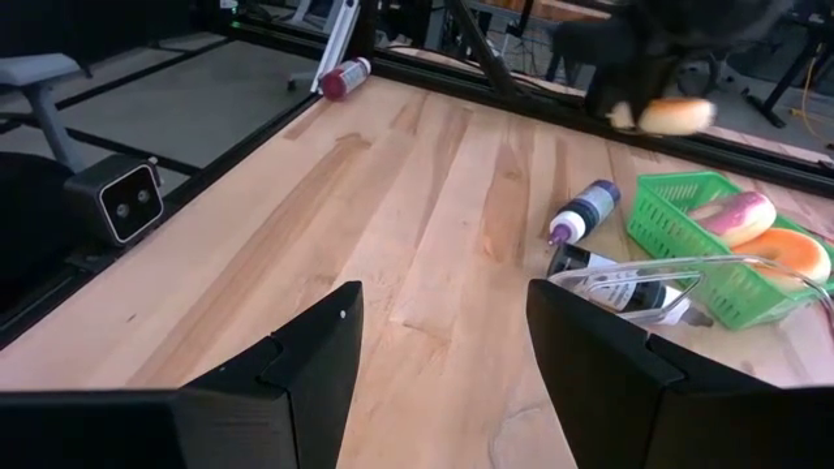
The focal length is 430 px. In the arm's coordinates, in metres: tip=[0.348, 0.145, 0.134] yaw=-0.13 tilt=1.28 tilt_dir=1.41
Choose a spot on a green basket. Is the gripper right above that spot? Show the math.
Green basket: at (743, 298)
Where the gripper would land: below the picture
Error right in the picture ~ 0.239 m
Error up in the picture ~ 0.137 m
Picture right, in the arm's axes = (cos(yaw), sin(yaw)) = (cos(-0.13), sin(-0.13)) = (0.992, -0.130)
Picture up, in the arm's axes = (-sin(yaw), cos(yaw)) = (0.130, 0.992)
Move = error right * picture right + error up * picture up = 0.239 * (0.992, -0.130) + 0.137 * (0.130, 0.992) = (0.255, 0.105) m
New position = tip + move = (0.348, 0.145) + (0.255, 0.105) = (0.603, 0.250) m
Length of the move = sqrt(0.255**2 + 0.105**2) = 0.276 m
Lined up (within 0.02 m)? 0.276 >= 0.02, so no
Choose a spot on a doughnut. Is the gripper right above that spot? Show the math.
Doughnut: at (736, 216)
Where the gripper would land: below the picture
Error right in the picture ~ 0.257 m
Error up in the picture ~ 0.201 m
Picture right, in the arm's axes = (cos(yaw), sin(yaw)) = (cos(-0.13), sin(-0.13)) = (0.992, -0.130)
Picture up, in the arm's axes = (-sin(yaw), cos(yaw)) = (0.130, 0.992)
Move = error right * picture right + error up * picture up = 0.257 * (0.992, -0.130) + 0.201 * (0.130, 0.992) = (0.281, 0.166) m
New position = tip + move = (0.348, 0.145) + (0.281, 0.166) = (0.629, 0.311) m
Length of the move = sqrt(0.281**2 + 0.166**2) = 0.326 m
Lined up (within 0.02 m)? 0.326 >= 0.02, so no
